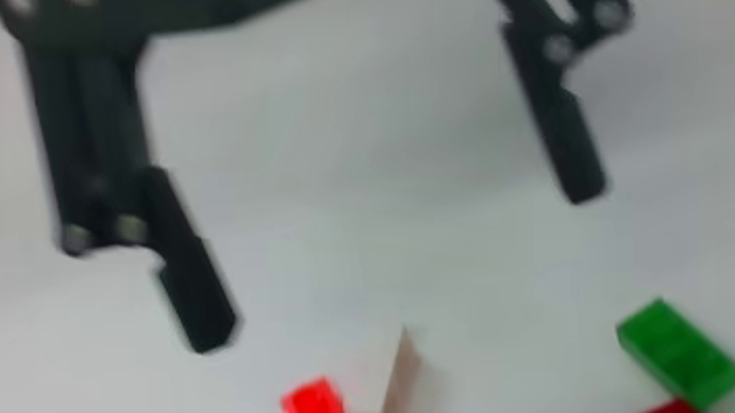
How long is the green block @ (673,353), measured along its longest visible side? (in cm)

Roughly 3.2 centimeters

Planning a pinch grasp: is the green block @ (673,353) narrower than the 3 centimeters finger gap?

Yes

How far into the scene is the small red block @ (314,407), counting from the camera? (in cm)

Roughly 35.5 centimeters

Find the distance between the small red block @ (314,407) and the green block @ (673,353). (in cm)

Roughly 10.0 centimeters

